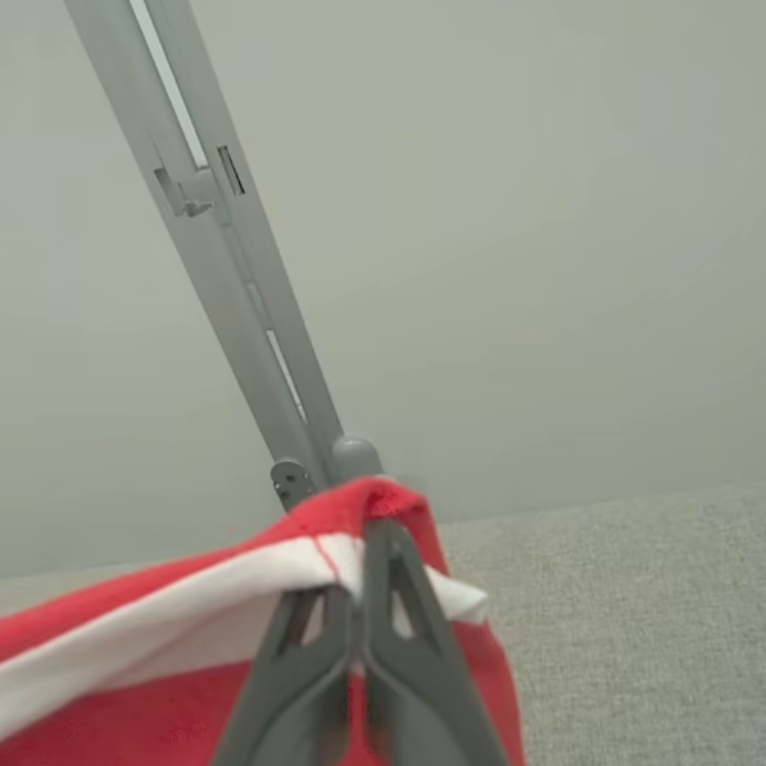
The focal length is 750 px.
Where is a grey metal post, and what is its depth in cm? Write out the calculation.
Location: (207, 227)
Opposite edges: (163, 221), (261, 179)
Apparent span = sqrt((261 - 163)^2 + (221 - 179)^2) = 107 px
Physical span ≈ 7.0 cm
Depth = focal length * physical span / apparent span = 750 * 7.0 / 107 = 49.1 cm
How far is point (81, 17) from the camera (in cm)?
42.3
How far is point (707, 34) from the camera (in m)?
0.400
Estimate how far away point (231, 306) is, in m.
0.521
